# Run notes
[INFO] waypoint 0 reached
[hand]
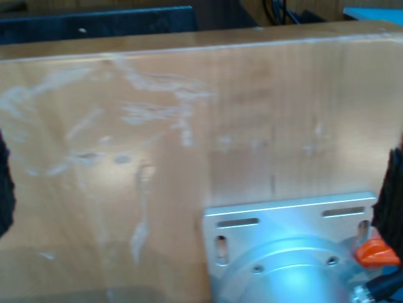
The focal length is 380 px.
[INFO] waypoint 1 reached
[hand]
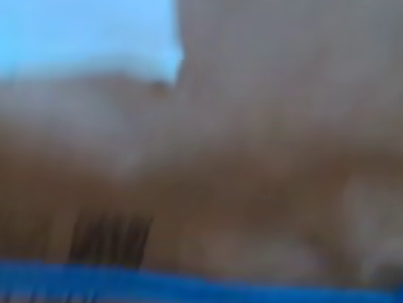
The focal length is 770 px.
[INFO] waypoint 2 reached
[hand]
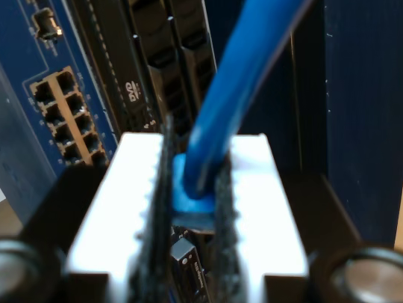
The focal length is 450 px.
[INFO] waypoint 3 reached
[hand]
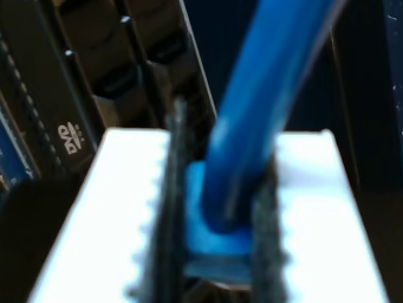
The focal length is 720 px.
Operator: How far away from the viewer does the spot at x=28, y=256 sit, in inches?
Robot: That's 3.1 in.
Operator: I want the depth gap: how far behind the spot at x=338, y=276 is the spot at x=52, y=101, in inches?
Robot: 7.8 in, approximately.
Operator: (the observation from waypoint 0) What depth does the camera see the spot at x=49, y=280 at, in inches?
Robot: About 11.6 in.
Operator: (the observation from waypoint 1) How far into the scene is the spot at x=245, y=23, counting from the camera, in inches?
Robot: I'd say 11.9 in.
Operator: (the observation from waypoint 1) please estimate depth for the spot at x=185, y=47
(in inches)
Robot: Depth: 11.8 in.
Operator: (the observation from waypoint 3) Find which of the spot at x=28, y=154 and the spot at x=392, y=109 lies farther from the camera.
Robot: The spot at x=392, y=109 lies farther out.
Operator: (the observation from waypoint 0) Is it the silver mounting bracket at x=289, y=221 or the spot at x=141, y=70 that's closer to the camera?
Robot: That's the spot at x=141, y=70.
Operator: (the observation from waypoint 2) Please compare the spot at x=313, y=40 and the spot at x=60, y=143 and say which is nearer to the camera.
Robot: Pretty sure it's the spot at x=60, y=143.
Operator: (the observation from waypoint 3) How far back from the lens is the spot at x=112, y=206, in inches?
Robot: Approximately 3.4 in.
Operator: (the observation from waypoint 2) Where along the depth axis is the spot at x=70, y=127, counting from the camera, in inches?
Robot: Its depth is about 10.8 in.
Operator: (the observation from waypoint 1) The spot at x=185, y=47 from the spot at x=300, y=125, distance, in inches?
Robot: Estimated: 2.3 in.
